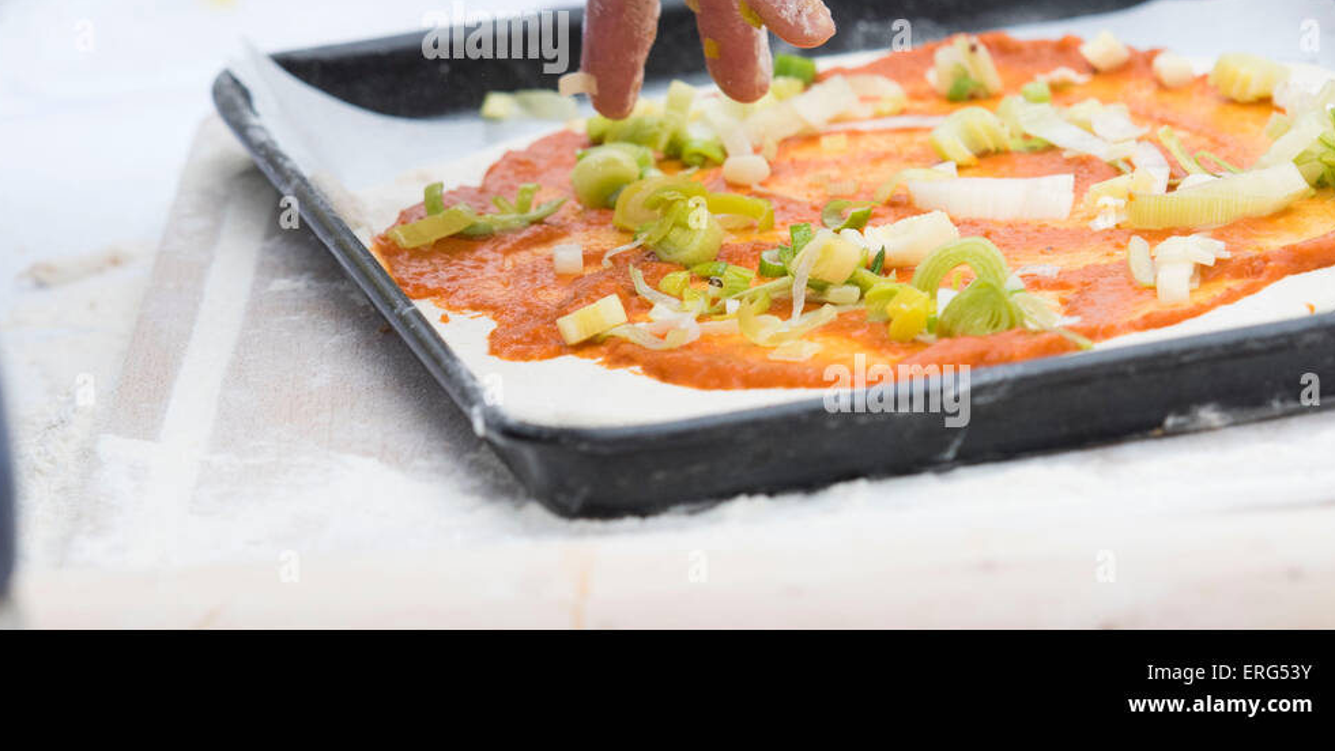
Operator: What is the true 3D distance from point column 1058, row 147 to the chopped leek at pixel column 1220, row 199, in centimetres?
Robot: approximately 7.3 cm
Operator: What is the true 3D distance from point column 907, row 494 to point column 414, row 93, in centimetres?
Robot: approximately 28.3 cm
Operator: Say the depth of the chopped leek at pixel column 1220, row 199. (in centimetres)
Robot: approximately 76.2 cm
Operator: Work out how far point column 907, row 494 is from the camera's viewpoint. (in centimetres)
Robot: approximately 67.1 cm
